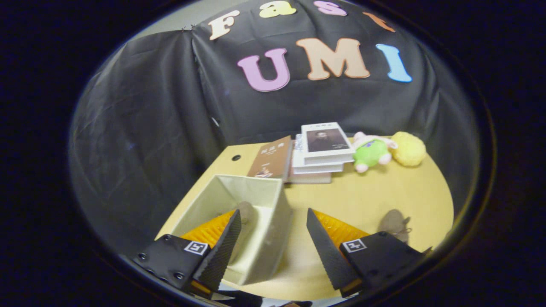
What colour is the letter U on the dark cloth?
Purple

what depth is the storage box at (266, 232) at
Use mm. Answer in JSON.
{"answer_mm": 203}

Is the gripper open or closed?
Open

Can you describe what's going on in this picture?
A two-fingered gripper with black and orange fingers reaches over a light wooden table. On the table are a pale bin, some books, a green and pink soft toy, a fuzzy yellow object and a brownish item near the right finger. Colourful letters hang on a dark cloth behind it all.

